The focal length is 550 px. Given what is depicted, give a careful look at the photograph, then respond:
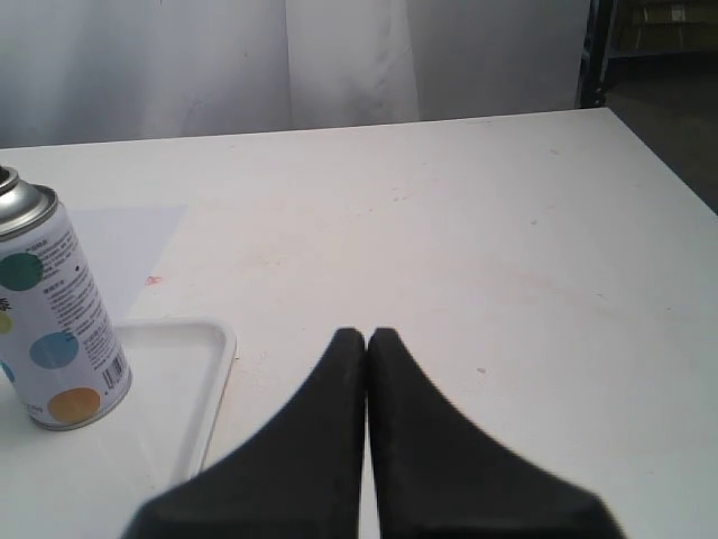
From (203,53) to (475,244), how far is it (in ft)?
1.537

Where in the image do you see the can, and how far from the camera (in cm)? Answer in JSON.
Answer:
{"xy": [52, 321], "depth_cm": 29.2}

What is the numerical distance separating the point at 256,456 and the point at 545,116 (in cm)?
69.3

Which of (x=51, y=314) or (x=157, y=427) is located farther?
(x=157, y=427)

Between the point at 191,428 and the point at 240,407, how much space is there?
3.0cm

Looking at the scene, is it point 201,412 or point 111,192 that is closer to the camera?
point 201,412

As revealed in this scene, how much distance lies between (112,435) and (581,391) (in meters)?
0.276

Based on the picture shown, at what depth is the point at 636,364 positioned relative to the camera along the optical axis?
346mm

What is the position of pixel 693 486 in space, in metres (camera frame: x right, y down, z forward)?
(0.167, 0.119, 0.277)

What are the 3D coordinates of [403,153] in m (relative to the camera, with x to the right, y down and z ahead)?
(0.052, -0.106, 0.624)

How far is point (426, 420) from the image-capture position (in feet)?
0.258

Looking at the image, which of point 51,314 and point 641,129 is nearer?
point 51,314

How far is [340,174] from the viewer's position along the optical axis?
0.588 m

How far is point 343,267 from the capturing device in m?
0.448

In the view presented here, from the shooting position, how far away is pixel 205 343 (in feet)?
1.254

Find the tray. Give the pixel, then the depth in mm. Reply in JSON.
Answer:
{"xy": [212, 376], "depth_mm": 355}

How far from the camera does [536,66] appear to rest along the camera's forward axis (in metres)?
0.772

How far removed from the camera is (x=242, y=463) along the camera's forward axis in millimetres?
67

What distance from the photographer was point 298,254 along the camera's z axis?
0.469m
